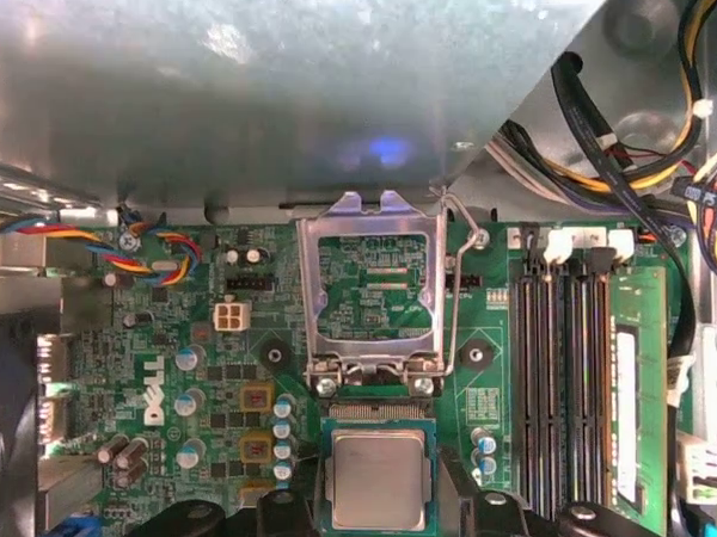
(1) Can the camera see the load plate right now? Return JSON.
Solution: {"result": true}
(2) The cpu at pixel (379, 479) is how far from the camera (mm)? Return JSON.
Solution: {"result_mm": 150}
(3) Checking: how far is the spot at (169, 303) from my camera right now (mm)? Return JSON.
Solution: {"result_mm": 179}
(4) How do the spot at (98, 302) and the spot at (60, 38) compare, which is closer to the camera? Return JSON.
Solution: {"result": "spot at (60, 38)"}
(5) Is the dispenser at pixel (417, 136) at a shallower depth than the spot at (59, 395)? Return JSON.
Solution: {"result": null}
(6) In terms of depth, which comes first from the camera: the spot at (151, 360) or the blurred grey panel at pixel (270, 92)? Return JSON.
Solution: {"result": "blurred grey panel at pixel (270, 92)"}
